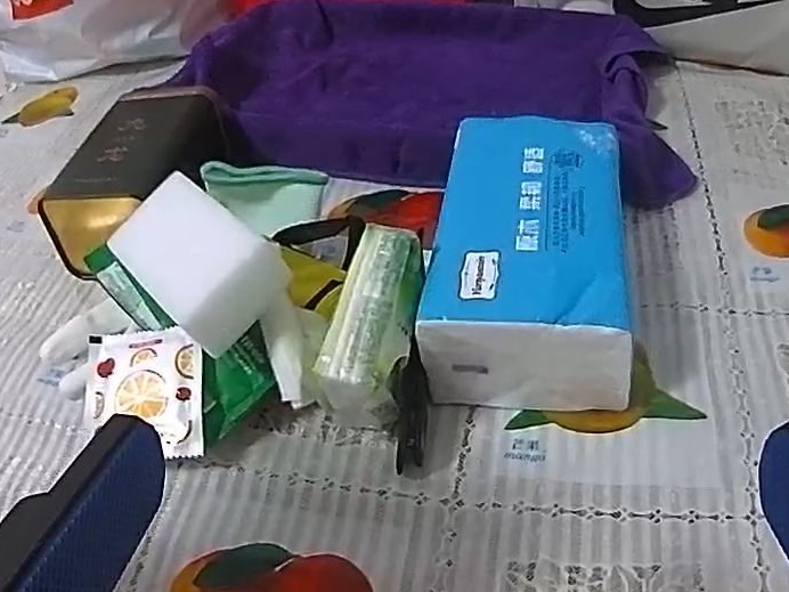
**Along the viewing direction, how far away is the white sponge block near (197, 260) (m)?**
Around 0.275 m.

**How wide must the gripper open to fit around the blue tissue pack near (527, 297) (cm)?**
Around 8.3 cm.

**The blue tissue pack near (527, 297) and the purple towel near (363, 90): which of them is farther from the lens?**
The purple towel.

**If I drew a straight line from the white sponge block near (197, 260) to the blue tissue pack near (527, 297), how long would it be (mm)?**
Around 136 mm.

